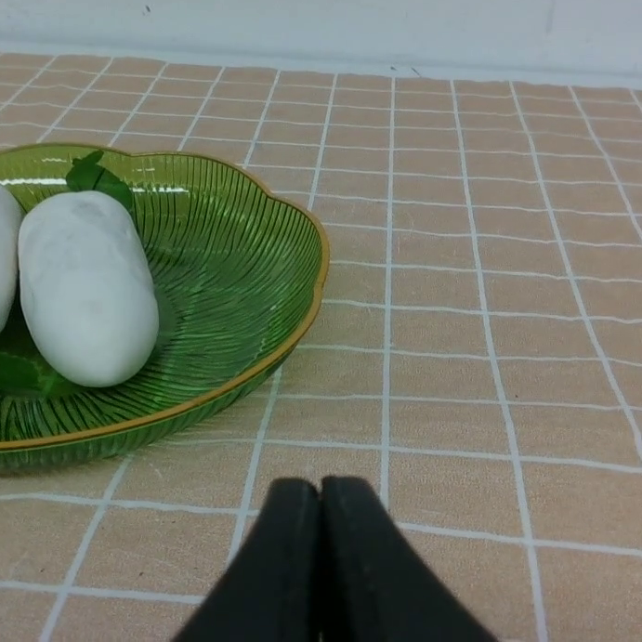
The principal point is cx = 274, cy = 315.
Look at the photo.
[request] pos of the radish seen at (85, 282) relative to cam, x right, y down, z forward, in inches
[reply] (-2.9, -0.5, 12.9)
